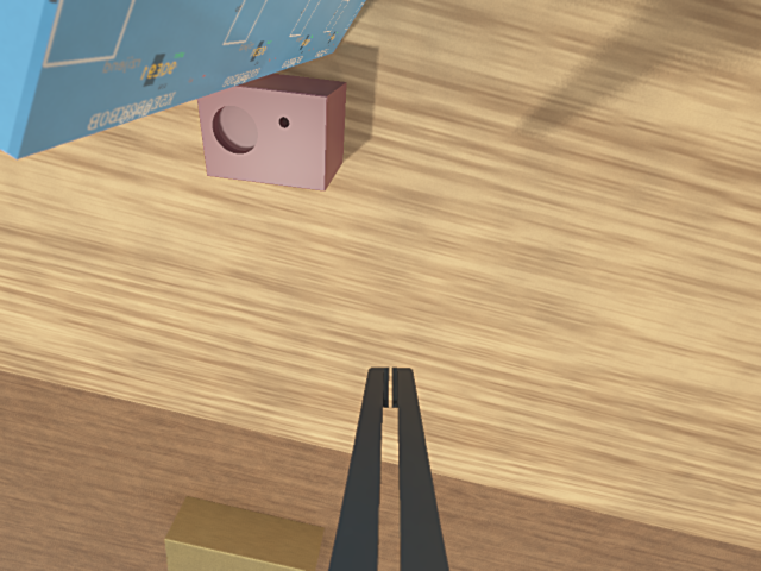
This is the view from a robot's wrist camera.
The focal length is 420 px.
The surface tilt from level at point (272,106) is 0 deg.
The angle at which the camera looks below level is 57 deg.
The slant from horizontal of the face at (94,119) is 90 deg.
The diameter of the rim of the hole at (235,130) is 0.02m.
